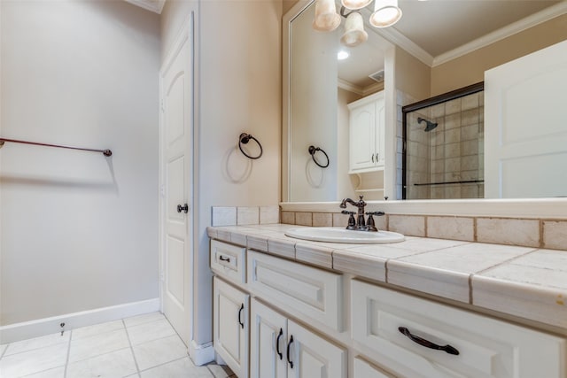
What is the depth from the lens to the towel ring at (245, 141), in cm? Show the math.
Edge pixels: (250, 134), (250, 159)
Real size across the view ≈ 15.2 cm
Apparent size = 159 − 134 = 25 px
Focal length ≈ 270 px
Distance from the camera = focal length × real size ÷ apparent size = 270 × 15.2 ÷ 25 = 164.2 cm
